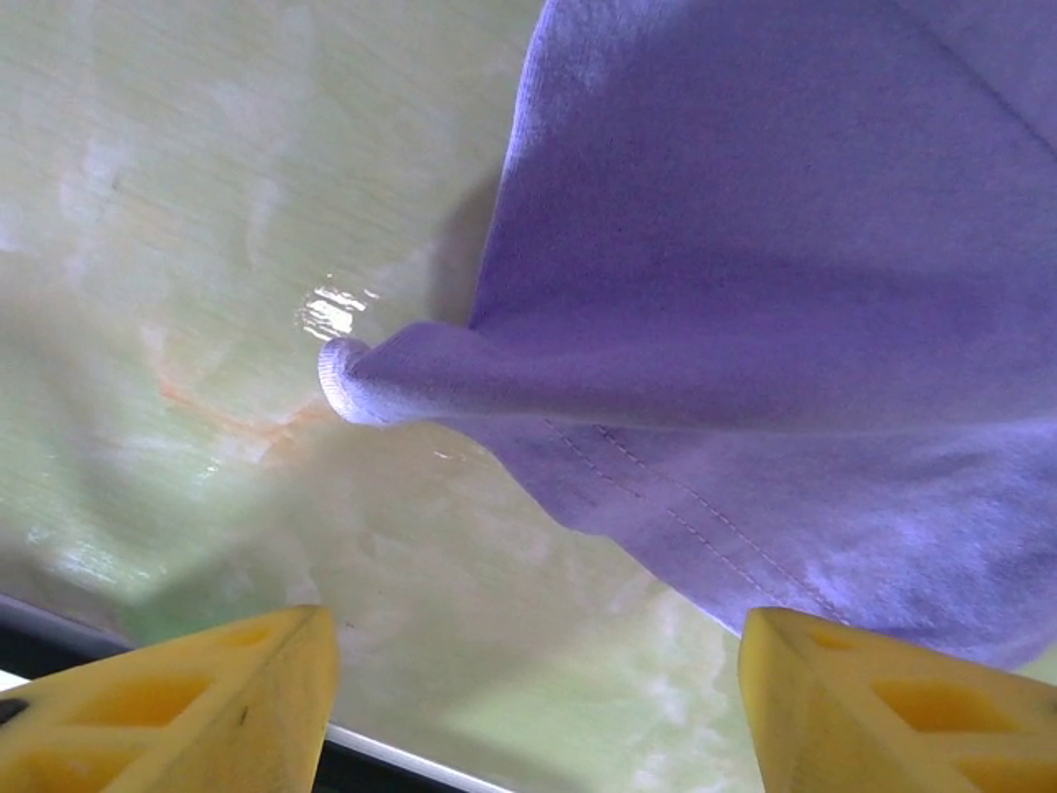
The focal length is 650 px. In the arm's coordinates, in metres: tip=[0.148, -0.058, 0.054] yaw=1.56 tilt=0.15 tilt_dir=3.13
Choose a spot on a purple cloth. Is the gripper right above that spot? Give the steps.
Purple cloth: at (757, 346)
Spot straight below the gripper: (537, 466)
Error right in the image ≈ 0.039 m
Error up in the image ≈ 0.029 m
Image right, in the arm's axes = (cos(yaw), sin(yaw)) = (cos(1.56), sin(1.56)) = (0.011, 1.000)
Image up, in the arm's axes = (-sin(yaw), cos(yaw)) = (-1.000, 0.011)
Move = error right × image right + error up × image up = 0.039 × (0.011, 1.000) + 0.029 × (-1.000, 0.011) = (-0.029, 0.039) m
Goal = tip + move = (0.148, -0.058) + (-0.029, 0.039) = (0.119, -0.019) m
Length of the move = √((-0.029)² + 0.039²) = 0.049 m
Lined up (within 0.02 m)? 0.049 ≥ 0.02, so no
